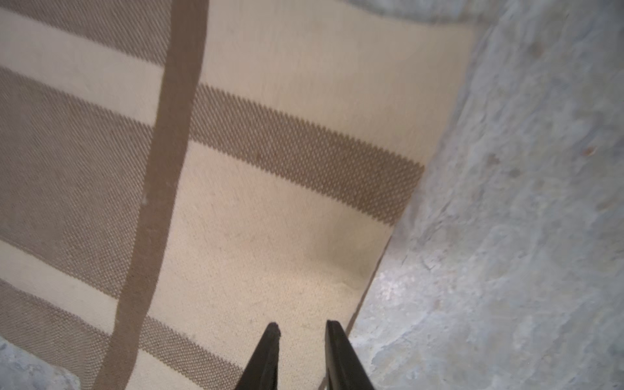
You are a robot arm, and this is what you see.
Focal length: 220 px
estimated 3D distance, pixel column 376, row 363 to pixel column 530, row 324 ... 96 mm
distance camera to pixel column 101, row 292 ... 172 mm
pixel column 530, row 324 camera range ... 132 mm
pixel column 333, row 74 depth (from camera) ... 124 mm
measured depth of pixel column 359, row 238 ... 140 mm
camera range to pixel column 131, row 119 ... 146 mm
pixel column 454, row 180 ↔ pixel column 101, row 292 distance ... 264 mm
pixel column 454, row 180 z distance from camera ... 126 mm
